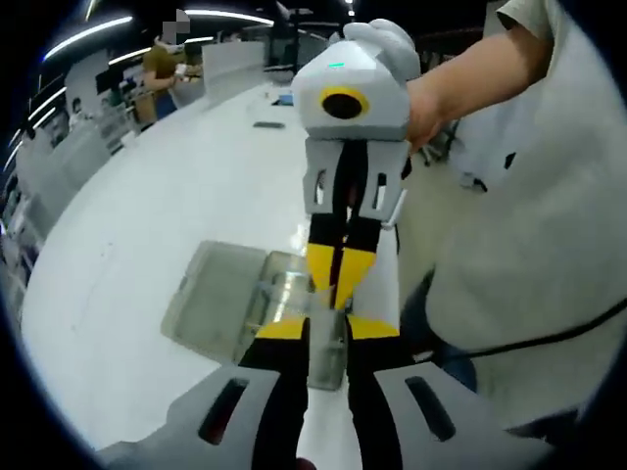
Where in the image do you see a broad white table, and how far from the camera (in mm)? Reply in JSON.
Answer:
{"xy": [176, 196], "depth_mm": 397}

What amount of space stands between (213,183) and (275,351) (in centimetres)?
45.6

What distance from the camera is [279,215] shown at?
1.256 ft

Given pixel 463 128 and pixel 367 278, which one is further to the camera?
pixel 463 128

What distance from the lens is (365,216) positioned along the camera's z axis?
13.8cm

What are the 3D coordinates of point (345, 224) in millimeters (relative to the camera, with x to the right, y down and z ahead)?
(17, -3, 155)

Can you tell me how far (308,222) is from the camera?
37.8 centimetres

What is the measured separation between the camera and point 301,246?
34.2cm

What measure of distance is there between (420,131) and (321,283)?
154 mm

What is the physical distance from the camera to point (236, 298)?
0.261 m

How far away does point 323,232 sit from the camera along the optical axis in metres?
0.147

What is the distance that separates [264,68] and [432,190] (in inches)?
77.21

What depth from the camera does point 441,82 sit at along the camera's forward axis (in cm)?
16.0

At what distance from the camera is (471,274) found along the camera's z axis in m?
0.198

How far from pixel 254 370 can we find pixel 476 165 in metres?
2.929

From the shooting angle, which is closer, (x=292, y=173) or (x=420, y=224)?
(x=292, y=173)

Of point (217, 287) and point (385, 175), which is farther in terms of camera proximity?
point (217, 287)

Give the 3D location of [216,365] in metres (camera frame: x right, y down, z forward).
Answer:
(-0.138, 0.179, 0.200)
